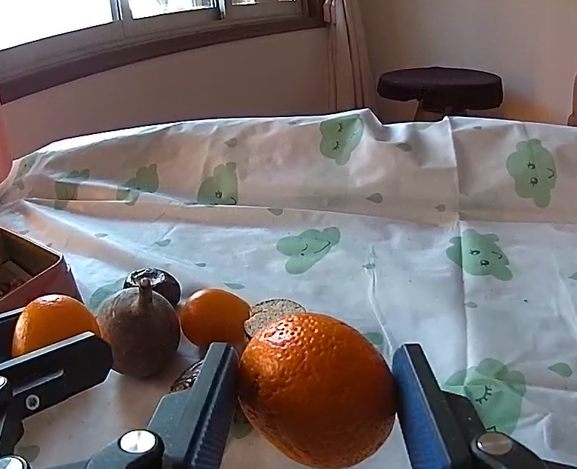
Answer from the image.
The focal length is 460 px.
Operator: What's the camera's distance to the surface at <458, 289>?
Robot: 0.263 meters
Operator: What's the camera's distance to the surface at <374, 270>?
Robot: 0.293 meters
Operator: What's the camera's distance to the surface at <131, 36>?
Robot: 1.439 meters
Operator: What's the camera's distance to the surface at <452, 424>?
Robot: 0.080 meters
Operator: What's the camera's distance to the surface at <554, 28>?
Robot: 1.815 meters
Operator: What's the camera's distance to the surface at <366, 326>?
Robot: 0.250 meters
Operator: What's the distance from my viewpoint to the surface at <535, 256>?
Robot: 0.289 meters
